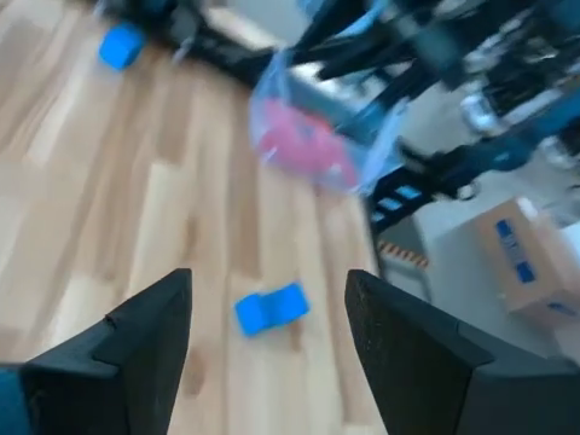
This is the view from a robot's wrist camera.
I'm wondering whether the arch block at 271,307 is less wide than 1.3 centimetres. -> No.
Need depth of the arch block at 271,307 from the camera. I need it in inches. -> 14.0 inches.
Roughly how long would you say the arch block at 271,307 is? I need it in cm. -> 6.6 centimetres.
